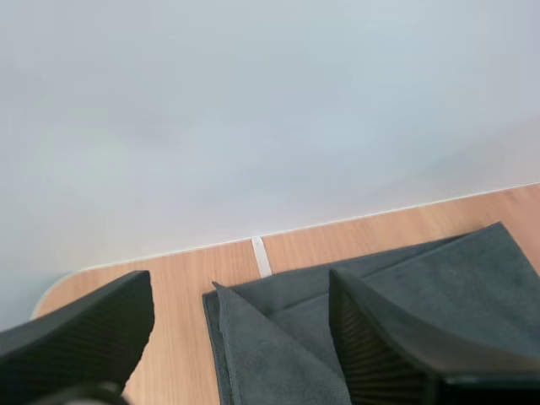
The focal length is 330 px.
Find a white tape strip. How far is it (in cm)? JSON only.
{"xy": [263, 263], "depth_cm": 34.0}
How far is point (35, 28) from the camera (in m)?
0.113
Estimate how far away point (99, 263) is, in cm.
31.2
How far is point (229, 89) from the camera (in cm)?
16.1
